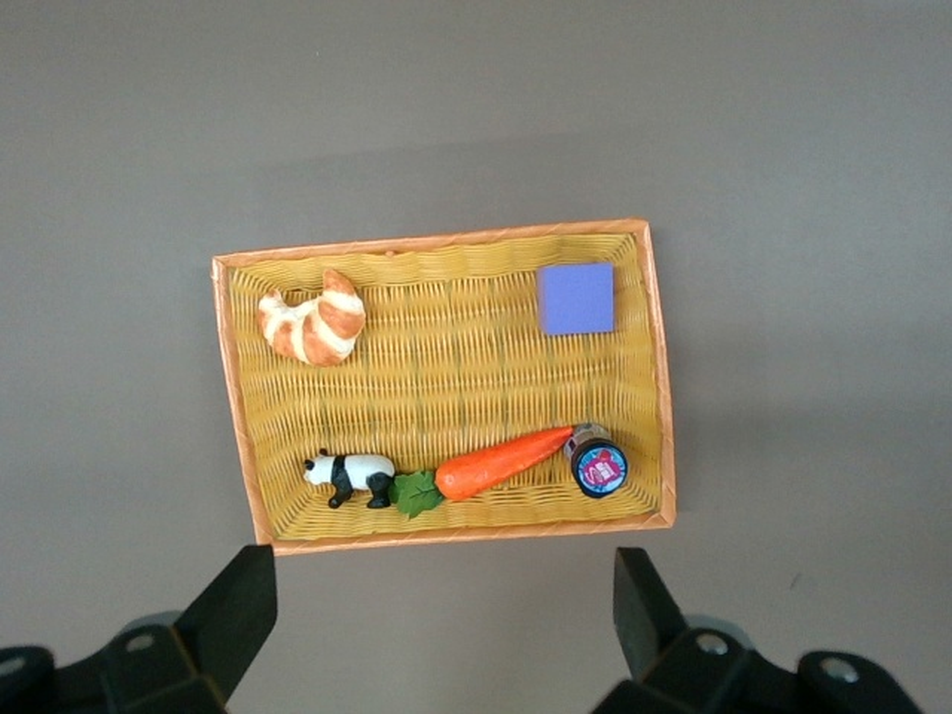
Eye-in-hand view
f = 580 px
Measured along its longest side, the basket is about 395 mm.
Edge to edge, the basket spans 276 mm.
The estimated depth of the basket from the camera is 579 mm.
